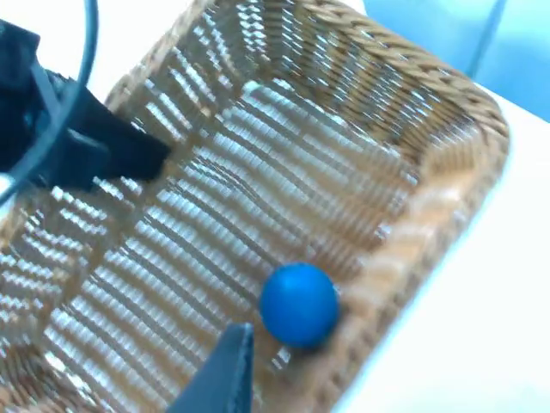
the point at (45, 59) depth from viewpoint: 0.536 m.
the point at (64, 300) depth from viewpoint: 0.439 m.
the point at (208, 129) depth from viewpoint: 0.478 m.
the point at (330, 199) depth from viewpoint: 0.451 m.
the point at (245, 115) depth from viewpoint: 0.482 m.
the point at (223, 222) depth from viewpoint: 0.453 m.
